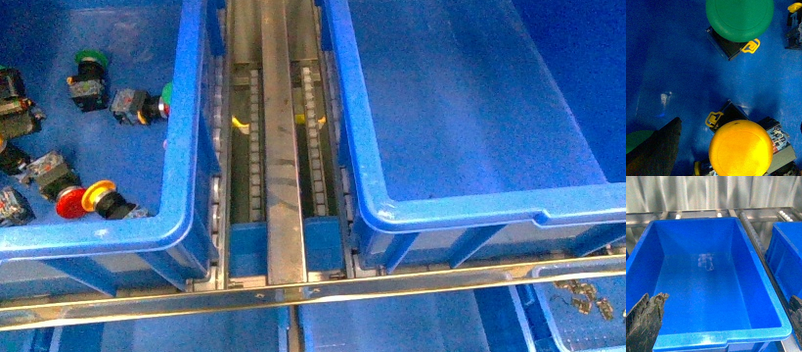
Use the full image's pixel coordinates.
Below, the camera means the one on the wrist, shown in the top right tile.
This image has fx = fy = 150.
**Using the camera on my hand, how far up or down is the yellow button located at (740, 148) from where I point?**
1 millimeter down

